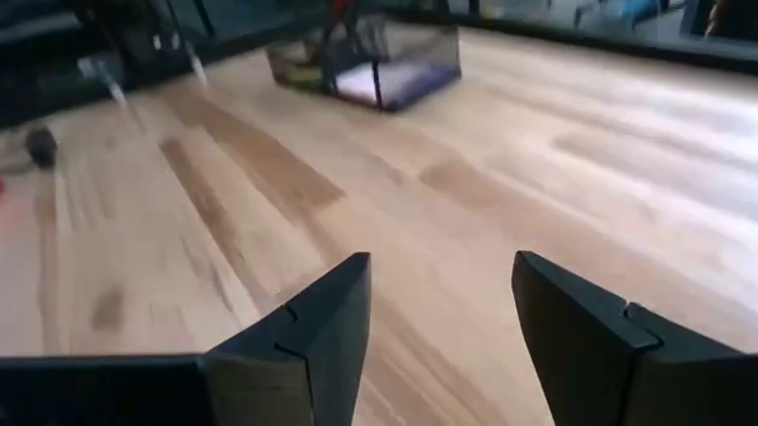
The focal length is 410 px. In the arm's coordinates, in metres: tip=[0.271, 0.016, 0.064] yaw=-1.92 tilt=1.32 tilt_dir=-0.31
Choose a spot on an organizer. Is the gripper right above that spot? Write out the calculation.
Organizer: at (372, 66)
Spot straight below the gripper: (475, 417)
Offset right in the picture ≈ -0.059 m
Offset up in the picture ≈ 0.339 m
Picture right, in the arm's axes = (cos(yaw), sin(yaw)) = (cos(-1.92), sin(-1.92)) = (-0.342, -0.940)
Picture up, in the arm's axes = (-sin(yaw), cos(yaw)) = (0.940, -0.342)
Move = offset right × picture right + offset up × picture up = -0.059 × (-0.342, -0.940) + 0.339 × (0.940, -0.342) = (0.339, -0.060) m
Target = tip + move = (0.271, 0.016) + (0.339, -0.060) = (0.610, -0.044) m
Length of the move = √(0.339² + (-0.060)²) = 0.344 m
Lined up (within 0.02 m)? 0.344 ≥ 0.02, so no
